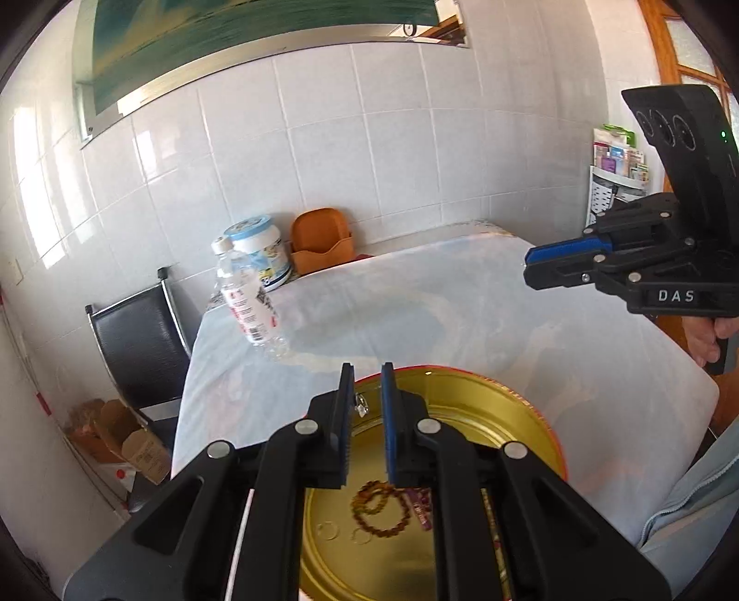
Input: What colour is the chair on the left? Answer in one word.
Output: Black
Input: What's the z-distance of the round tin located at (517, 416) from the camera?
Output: 25.0 cm.
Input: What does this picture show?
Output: A gripper reaches over a round gold container holding a beaded bracelet and other small items on a cloth-covered table, with a second gripper held at the right.
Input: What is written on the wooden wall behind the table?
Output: The wall behind the table is tiled rather than wooden, and no writing can be seen on it.
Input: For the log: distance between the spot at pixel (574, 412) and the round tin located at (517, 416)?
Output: 12.2 cm.
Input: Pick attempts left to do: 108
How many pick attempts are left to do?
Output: There are 108 pick attempts left to do.
